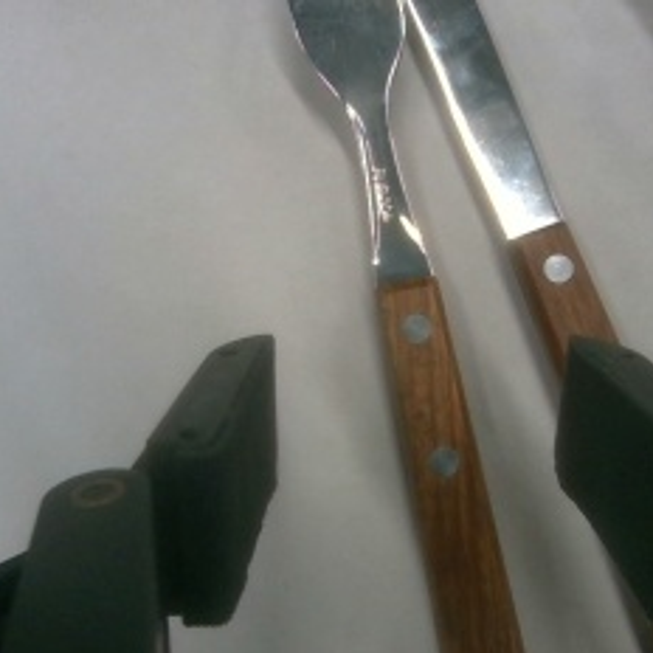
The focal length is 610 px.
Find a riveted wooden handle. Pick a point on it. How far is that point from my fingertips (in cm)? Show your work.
Where the fingertips would meet: at (410, 373), depth ≈ 11.2 cm
Riveted wooden handle: at (479, 645), depth ≈ 11.6 cm
Ahead = object depth − fingertip depth = 11.6 − 11.2 = 0.4 cm
Right of the fingertips ≈ 1.4 cm
Down from the fingertips ≈ 5.2 cm
Straight-line distance = √(ahead² + right² + down²) = √(0.4² + 1.4² + 5.2²) = 5.4 cm
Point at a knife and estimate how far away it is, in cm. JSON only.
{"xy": [555, 280], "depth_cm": 12.5}
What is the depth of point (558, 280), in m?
0.12
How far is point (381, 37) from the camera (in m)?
0.13
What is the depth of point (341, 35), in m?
0.13
